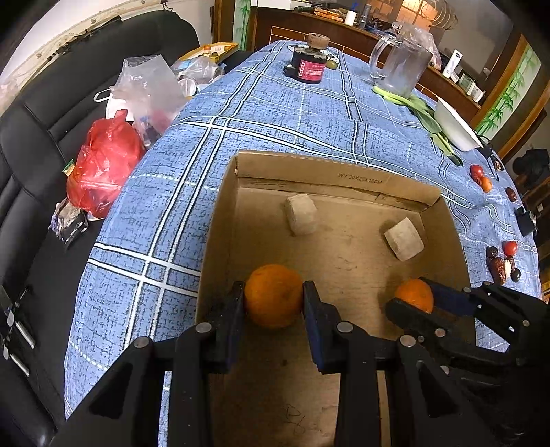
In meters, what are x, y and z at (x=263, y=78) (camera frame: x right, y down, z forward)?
(-0.017, -0.230, 0.256)

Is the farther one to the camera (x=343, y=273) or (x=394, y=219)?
(x=394, y=219)

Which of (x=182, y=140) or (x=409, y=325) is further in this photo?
(x=182, y=140)

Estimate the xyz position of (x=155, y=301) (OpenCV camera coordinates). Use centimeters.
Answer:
(-7.8, 4.6, 11.8)

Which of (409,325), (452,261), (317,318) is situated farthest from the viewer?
(452,261)

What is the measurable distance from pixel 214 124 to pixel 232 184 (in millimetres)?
92

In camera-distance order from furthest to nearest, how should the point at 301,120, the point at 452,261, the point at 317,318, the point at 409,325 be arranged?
the point at 301,120 > the point at 452,261 > the point at 409,325 > the point at 317,318

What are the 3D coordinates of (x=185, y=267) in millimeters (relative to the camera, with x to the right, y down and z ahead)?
(-60, 24, 134)

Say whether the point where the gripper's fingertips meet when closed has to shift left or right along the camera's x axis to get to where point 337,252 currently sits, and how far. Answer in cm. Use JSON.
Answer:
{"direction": "right", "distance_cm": 4.8}

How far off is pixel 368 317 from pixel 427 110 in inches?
17.77

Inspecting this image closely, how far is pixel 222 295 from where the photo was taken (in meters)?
0.12

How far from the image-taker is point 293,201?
0.455ft

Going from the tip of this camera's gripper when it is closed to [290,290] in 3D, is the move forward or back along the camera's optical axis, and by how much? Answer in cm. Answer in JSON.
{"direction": "back", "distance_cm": 2.4}

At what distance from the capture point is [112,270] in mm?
118

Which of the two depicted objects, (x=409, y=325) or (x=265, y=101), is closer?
(x=409, y=325)

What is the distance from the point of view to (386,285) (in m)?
0.15

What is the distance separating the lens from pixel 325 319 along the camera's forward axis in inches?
3.30

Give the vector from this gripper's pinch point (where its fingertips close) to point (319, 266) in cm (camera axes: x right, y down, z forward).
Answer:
(3.2, -1.0, 1.7)

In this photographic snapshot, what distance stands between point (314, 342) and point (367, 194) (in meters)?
0.14

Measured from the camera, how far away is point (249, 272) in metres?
0.14

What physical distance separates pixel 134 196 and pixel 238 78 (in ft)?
0.73

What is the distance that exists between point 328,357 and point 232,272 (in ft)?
0.29

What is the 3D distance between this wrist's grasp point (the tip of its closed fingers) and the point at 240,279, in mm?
23

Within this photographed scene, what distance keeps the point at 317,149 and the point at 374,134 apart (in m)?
0.09

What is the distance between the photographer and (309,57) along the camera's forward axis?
0.794ft

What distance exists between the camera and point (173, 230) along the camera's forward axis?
0.14 m

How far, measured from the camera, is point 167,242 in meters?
0.14
